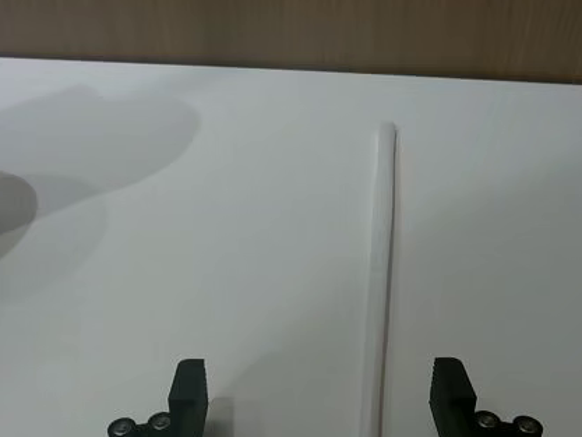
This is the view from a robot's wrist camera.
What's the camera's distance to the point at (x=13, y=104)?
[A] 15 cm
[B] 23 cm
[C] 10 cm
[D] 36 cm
D

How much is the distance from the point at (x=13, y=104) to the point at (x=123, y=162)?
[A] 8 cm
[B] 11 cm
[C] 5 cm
B

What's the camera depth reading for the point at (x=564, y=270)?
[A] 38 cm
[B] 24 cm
B

